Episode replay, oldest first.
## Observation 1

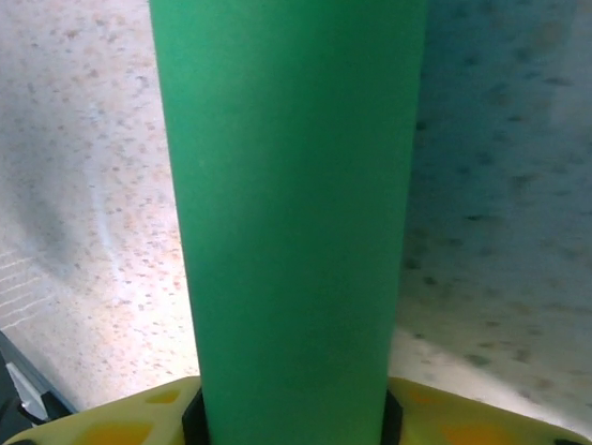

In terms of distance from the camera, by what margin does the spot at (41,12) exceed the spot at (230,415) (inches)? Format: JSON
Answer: {"value_in": 4.2}
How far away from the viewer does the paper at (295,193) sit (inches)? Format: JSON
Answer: {"value_in": 2.2}
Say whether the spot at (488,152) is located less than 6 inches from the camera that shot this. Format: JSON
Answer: {"value": true}
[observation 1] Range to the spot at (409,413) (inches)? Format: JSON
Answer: {"value_in": 2.7}
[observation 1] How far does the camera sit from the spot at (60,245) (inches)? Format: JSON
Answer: {"value_in": 10.4}
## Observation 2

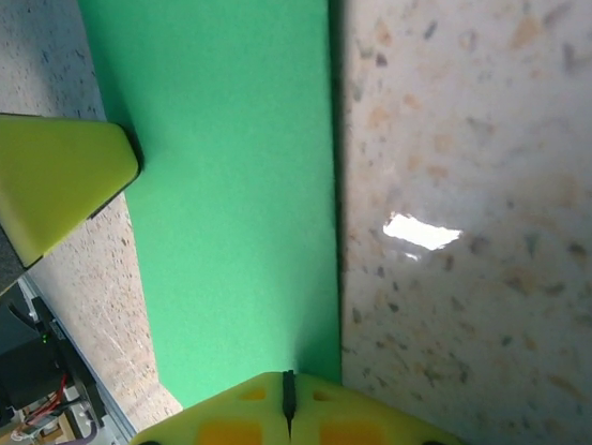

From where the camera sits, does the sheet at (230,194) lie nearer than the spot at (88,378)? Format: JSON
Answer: {"value": true}
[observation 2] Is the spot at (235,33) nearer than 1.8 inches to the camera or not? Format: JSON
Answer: {"value": false}
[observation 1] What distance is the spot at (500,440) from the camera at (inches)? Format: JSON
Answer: {"value_in": 2.6}
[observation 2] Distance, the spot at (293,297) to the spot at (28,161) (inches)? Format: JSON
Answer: {"value_in": 2.7}
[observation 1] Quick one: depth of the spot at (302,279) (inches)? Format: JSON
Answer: {"value_in": 2.4}
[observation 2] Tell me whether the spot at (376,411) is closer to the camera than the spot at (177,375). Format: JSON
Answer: {"value": true}
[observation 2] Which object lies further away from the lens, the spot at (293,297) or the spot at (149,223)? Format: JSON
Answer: {"value": "spot at (149,223)"}
